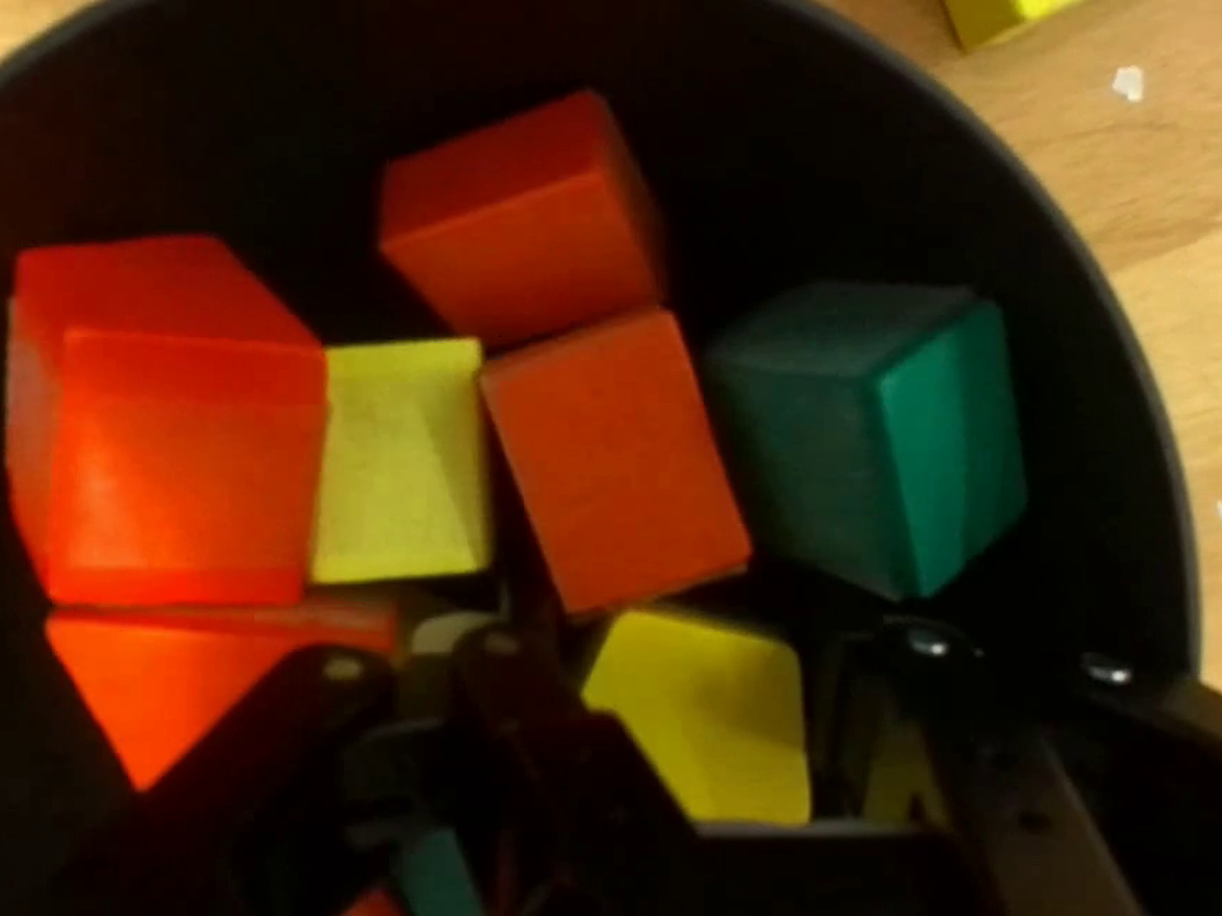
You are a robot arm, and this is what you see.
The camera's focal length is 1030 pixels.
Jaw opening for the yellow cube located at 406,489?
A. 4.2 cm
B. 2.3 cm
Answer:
B
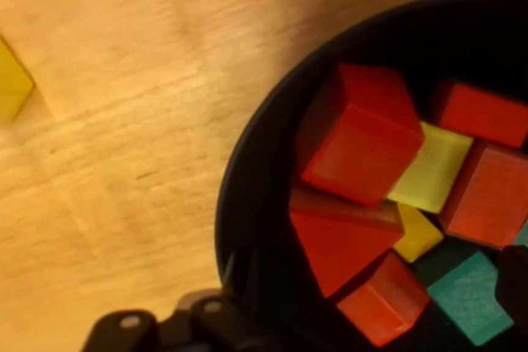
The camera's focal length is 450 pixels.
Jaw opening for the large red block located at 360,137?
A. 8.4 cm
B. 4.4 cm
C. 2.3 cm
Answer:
B
